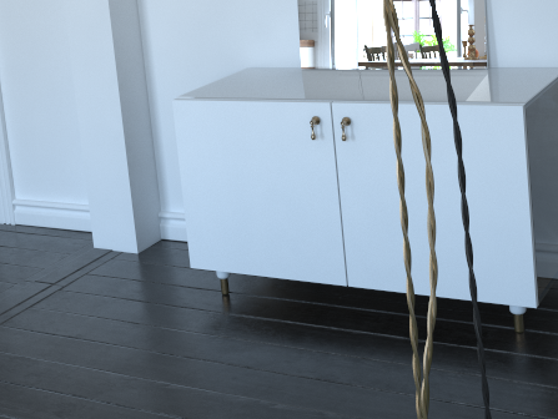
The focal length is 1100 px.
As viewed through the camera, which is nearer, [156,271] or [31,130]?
[156,271]

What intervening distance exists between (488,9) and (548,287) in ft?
6.70

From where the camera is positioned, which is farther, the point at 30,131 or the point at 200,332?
the point at 30,131

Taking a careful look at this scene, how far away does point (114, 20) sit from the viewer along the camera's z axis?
14.0 ft

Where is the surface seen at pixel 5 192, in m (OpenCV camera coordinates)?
(-1.26, -0.07, 5.02)

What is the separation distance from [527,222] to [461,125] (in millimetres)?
336

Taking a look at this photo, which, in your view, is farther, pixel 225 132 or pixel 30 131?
pixel 30 131

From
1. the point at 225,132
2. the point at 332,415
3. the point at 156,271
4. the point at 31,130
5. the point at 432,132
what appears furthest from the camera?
the point at 31,130

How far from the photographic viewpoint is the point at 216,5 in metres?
4.24

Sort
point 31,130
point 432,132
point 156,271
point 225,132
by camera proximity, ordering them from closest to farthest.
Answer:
point 432,132 < point 225,132 < point 156,271 < point 31,130

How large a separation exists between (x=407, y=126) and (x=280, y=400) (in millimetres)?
898

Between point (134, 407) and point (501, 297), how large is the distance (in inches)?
44.9

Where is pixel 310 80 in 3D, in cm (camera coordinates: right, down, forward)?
(20, -83, 713)

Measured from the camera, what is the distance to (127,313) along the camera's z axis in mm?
3936

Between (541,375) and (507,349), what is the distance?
19 cm

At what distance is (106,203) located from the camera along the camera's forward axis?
14.9ft

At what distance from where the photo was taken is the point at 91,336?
12.4 feet

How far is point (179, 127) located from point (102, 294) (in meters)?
0.74

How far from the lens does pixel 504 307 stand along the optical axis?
12.3 ft

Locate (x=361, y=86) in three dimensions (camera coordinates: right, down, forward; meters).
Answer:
(0.55, -0.82, 7.37)

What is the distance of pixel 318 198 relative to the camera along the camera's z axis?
3.64 metres

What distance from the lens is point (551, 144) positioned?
29.3 ft

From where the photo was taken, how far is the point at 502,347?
11.4 feet
